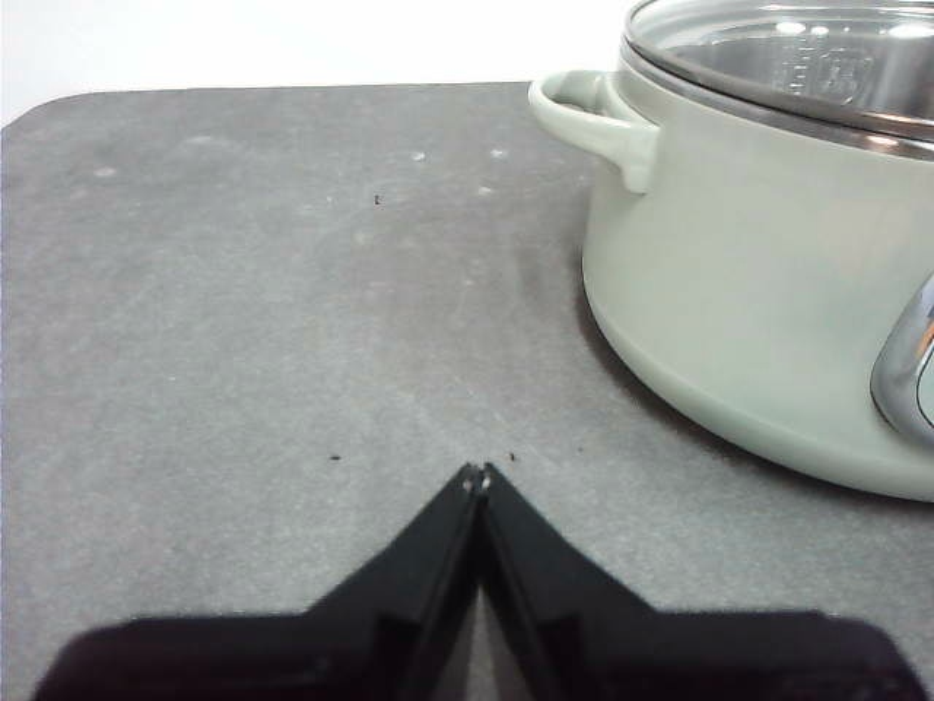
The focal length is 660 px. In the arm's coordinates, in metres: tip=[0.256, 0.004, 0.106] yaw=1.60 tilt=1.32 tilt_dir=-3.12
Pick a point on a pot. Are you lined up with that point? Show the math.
Pot: at (761, 276)
Spot straight below the gripper: below the image
Offset right in the image: about 0.090 m
Offset up in the image: about 0.091 m
Image right, in the arm's axes = (cos(yaw), sin(yaw)) = (cos(1.60), sin(1.60)) = (-0.029, 1.000)
Image up, in the arm's axes = (-sin(yaw), cos(yaw)) = (-1.000, -0.029)
Move = offset right * image right + offset up * image up = 0.090 * (-0.029, 1.000) + 0.091 * (-1.000, -0.029) = (-0.094, 0.087) m
New position = tip + move = (0.256, 0.004) + (-0.094, 0.087) = (0.162, 0.091) m
Distance to move = sqrt((-0.094)^2 + 0.087^2) = 0.128 m
Lined up (within 0.02 m)? 0.128 >= 0.02, so no
